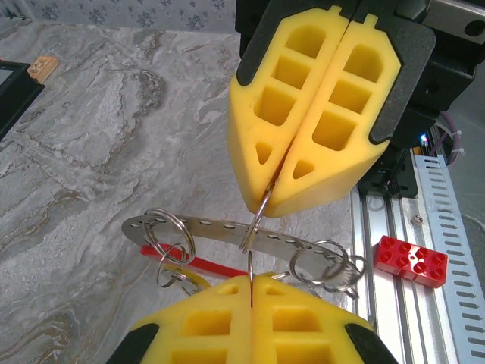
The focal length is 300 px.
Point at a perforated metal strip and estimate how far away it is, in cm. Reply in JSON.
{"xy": [462, 290], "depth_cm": 30.5}
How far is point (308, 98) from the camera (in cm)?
8.9
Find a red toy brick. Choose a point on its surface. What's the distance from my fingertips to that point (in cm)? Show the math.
Where the fingertips would meet: at (250, 294), depth: about 9.3 cm
Red toy brick: at (417, 263), depth: about 29.8 cm
Ahead = object depth - fingertip depth = 29.8 - 9.3 = 20.5 cm
Right of the fingertips: about 17.2 cm
Down from the fingertips: about 4.7 cm
Distance = sqrt(ahead^2 + right^2 + down^2) = sqrt(20.5^2 + 17.2^2 + 4.7^2) = 27.2 cm
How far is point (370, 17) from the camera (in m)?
0.091
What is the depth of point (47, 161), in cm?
40.5
